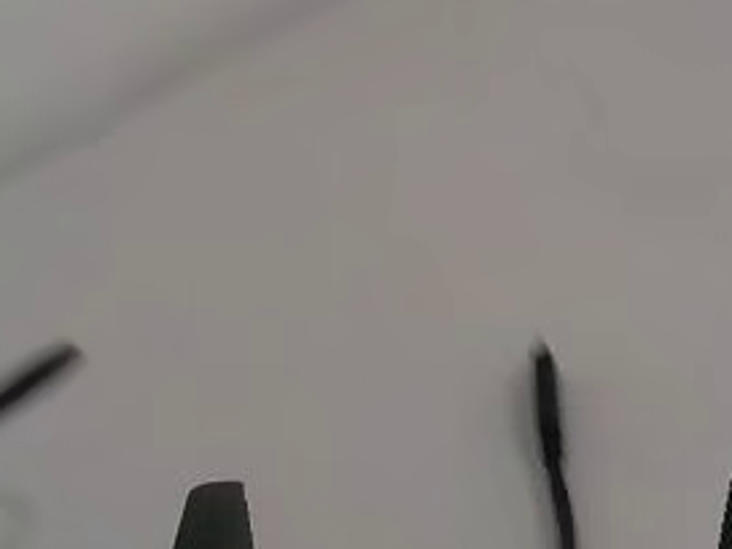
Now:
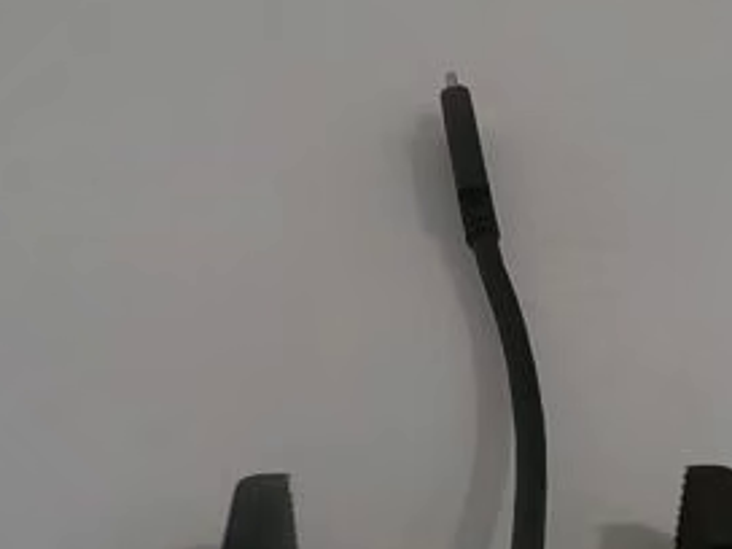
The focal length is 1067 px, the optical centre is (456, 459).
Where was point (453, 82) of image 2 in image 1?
[542, 346]
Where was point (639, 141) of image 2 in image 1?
[678, 384]
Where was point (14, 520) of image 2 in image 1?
out of view
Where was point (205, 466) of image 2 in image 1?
out of view
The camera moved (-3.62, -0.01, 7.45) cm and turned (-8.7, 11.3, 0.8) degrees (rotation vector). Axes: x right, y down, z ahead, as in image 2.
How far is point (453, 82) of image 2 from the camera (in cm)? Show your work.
In image 1: (542, 346)
Lens distortion: small
Corrected for the turn = (542, 346) rotated by (8.7, -11.3, -0.8) degrees = (327, 177)
Disparity in x = 327 − 453 = -126 px
Pixels from centre = 327 − 456 = -129 px
Depth = (focal length × move right − pixels from centre × move ahead) / disparity = (1067 × (-3.62) − (-129) × 7.45) / (-126) = (-3862.54 − (-961.05)) / (-126) = -2901.49 / (-126) = 23.0 cm
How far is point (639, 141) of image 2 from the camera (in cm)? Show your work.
In image 1: (678, 384)
Lens distortion: small
Corrected for the turn = (678, 384) rotated by (8.7, -11.3, -0.8) degrees = (464, 219)
Disparity in x = 464 − 639 = -175 px
Pixels from centre = 464 − 456 = 8 px
Depth = (focal length × move right − pixels from centre × move ahead) / disparity = (1067 × (-3.62) − 8 × 7.45) / (-175) = (-3862.54 − 59.6) / (-175) = -3922.14 / (-175) = 22.4 cm
